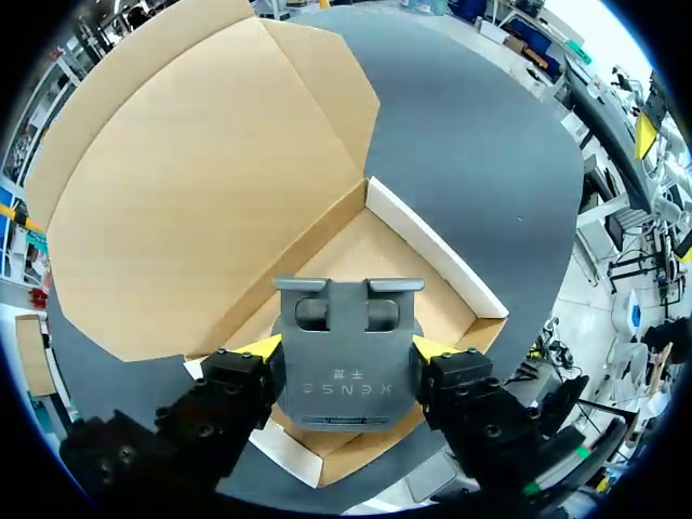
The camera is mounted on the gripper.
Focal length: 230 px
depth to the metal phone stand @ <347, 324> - 0.095 metres
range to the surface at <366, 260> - 0.175 metres
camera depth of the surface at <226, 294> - 0.130 metres
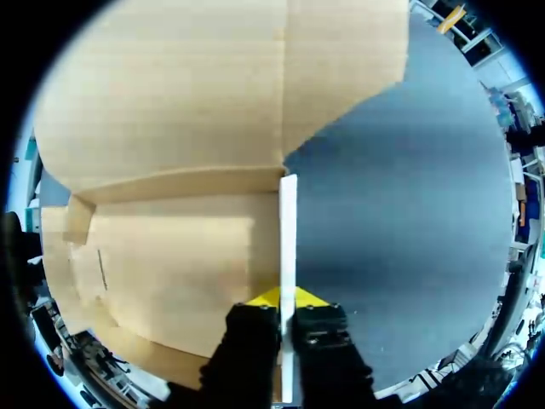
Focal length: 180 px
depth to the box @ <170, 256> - 0.107 metres
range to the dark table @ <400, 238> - 0.111 metres
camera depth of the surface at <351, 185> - 0.109 metres
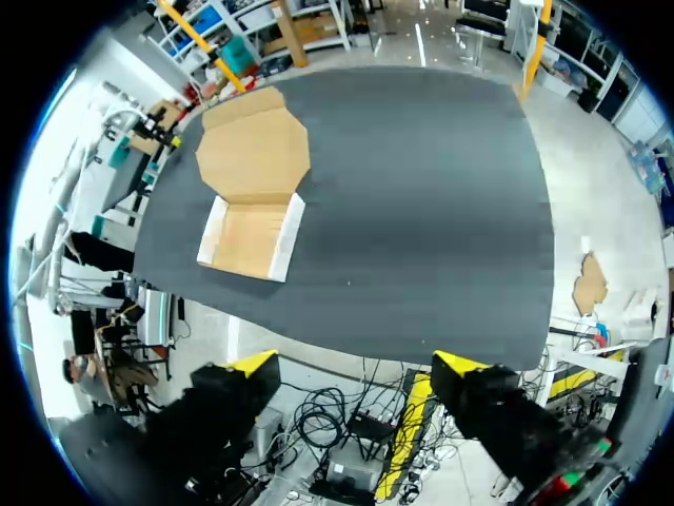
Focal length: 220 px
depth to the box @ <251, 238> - 0.385 metres
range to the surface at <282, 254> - 0.338 metres
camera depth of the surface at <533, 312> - 0.264 metres
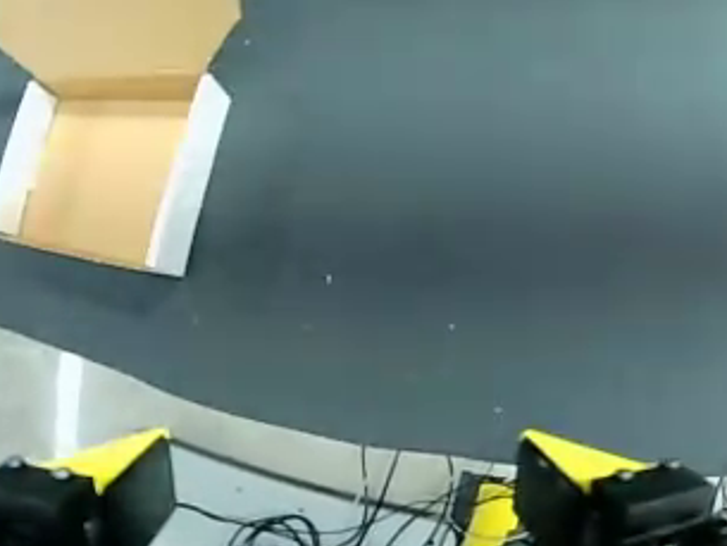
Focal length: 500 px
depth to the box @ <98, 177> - 0.373 metres
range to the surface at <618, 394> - 0.296 metres
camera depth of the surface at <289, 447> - 1.075 metres
